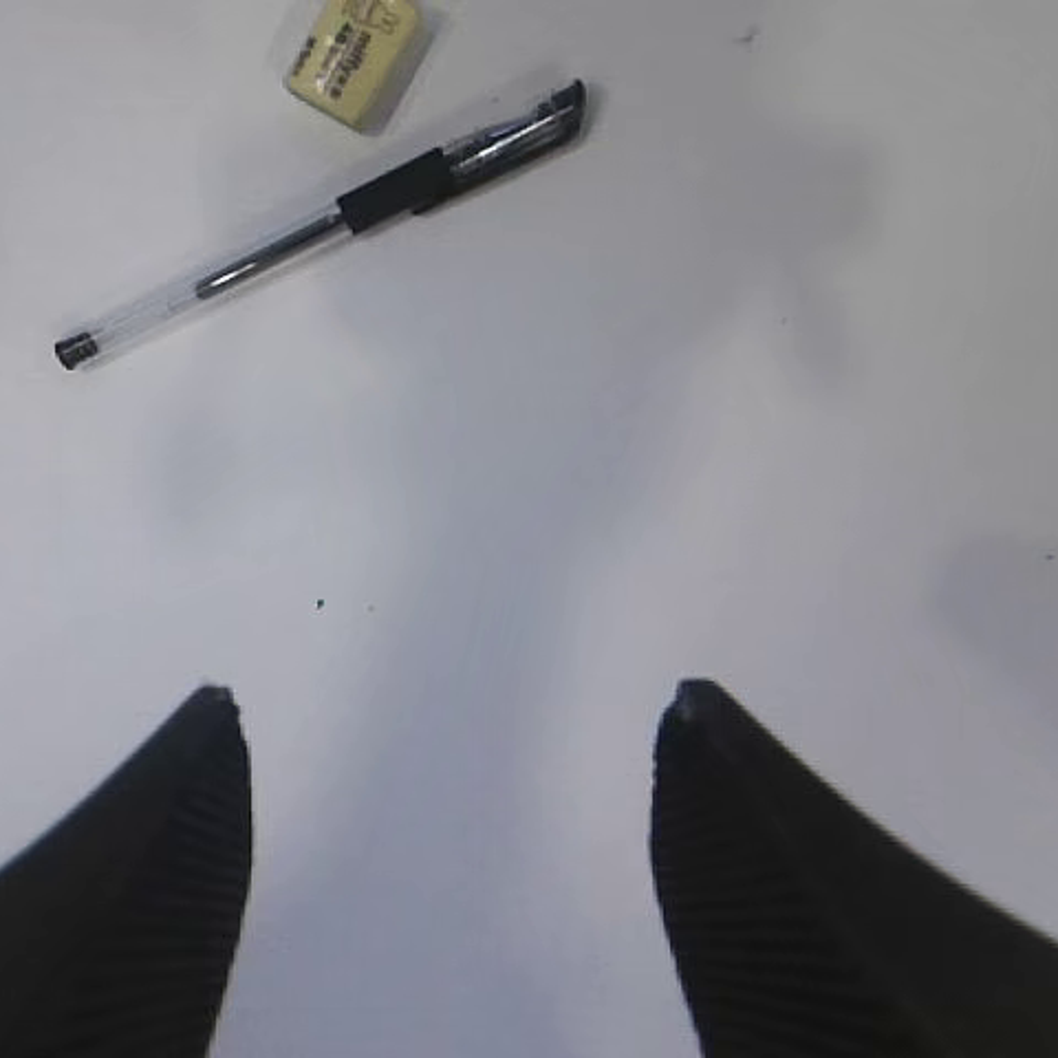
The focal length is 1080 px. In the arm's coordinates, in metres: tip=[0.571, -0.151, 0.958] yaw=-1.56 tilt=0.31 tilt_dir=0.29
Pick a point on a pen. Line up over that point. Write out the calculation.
Pen: at (490, 153)
Where the gripper would land: (486, 505)
Offset right in the image ≈ 0.001 m
Offset up in the image ≈ 0.089 m
Image right, in the arm's axes = (cos(yaw), sin(yaw)) = (cos(-1.56), sin(-1.56)) = (0.011, -1.000)
Image up, in the arm's axes = (-sin(yaw), cos(yaw)) = (1.000, 0.011)
Move = offset right × image right + offset up × image up = 0.001 × (0.011, -1.000) + 0.089 × (1.000, 0.011) = (0.089, 0.000) m
Target = tip + move = (0.571, -0.151) + (0.089, 0.000) = (0.660, -0.151) m
Length of the move = √(0.089² + 0.000²) = 0.089 m
Lined up already (within 0.02 m)? 0.089 ≥ 0.02, so no
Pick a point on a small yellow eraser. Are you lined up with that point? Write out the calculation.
Small yellow eraser: at (353, 49)
Where the gripper would land: (486, 505)
Offset right in the image ≈ -0.033 m
Offset up in the image ≈ 0.114 m
Image right, in the arm's axes = (cos(yaw), sin(yaw)) = (cos(-1.56), sin(-1.56)) = (0.011, -1.000)
Image up, in the arm's axes = (-sin(yaw), cos(yaw)) = (1.000, 0.011)
Move = offset right × image right + offset up × image up = -0.033 × (0.011, -1.000) + 0.114 × (1.000, 0.011) = (0.114, 0.034) m
Target = tip + move = (0.571, -0.151) + (0.114, 0.034) = (0.685, -0.117) m
Length of the move = √(0.114² + 0.034²) = 0.119 m
Lined up (within 0.02 m)? 0.119 ≥ 0.02, so no
